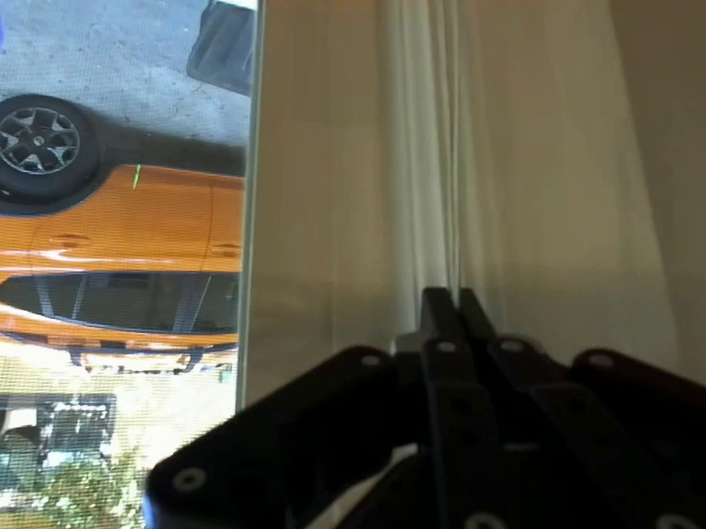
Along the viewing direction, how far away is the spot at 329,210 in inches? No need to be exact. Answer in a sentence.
The spot at 329,210 has a depth from the camera of 10 inches.
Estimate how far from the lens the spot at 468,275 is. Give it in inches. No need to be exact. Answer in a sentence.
The estimated depth of the spot at 468,275 from the camera is 8 inches.
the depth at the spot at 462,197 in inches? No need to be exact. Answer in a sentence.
From where the picture was taken, the spot at 462,197 is about 9 inches away.
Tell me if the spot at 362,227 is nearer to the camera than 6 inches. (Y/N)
N
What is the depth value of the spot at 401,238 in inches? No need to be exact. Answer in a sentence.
From the viewpoint of this photo, the spot at 401,238 is 9 inches away.
